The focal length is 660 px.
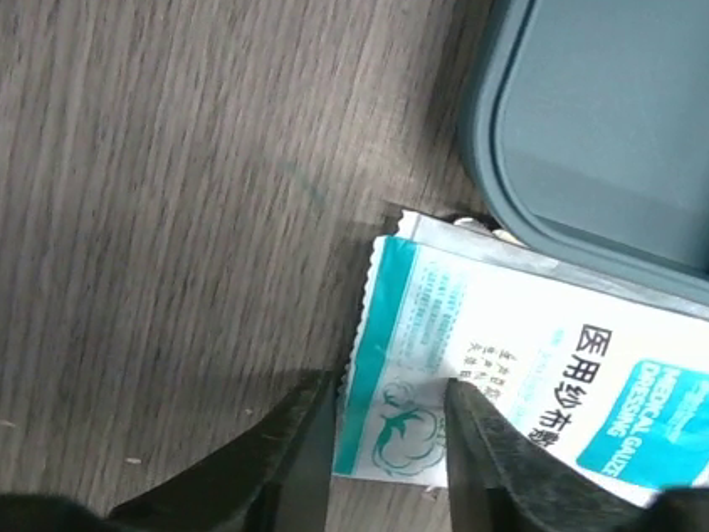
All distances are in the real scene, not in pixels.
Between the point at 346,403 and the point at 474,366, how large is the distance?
30 millimetres

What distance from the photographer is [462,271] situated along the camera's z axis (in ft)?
0.448

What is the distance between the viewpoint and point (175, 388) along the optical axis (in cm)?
14.6

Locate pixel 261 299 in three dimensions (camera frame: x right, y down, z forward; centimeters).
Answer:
(-2.0, 0.7, 14.4)

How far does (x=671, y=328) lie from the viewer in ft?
0.454

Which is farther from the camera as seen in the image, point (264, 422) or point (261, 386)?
point (261, 386)

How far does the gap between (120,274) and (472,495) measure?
0.089 meters

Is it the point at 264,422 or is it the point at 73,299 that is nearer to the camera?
the point at 264,422

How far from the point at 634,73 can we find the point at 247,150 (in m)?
0.084

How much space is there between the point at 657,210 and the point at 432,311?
2.31 inches

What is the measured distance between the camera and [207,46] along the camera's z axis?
0.430 ft

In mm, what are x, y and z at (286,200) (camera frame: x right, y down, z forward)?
(-14, -13, 140)

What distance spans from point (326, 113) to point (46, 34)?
0.053m

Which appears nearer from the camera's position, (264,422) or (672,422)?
(264,422)

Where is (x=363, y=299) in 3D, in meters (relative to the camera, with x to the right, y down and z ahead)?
(0.002, 0.007, 0.142)

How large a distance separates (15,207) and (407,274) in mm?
78

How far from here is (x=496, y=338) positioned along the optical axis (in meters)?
0.141

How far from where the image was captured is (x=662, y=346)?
14.0 cm

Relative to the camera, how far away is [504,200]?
0.118 m

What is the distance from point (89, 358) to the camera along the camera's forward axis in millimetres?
142

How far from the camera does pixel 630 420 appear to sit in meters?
0.147
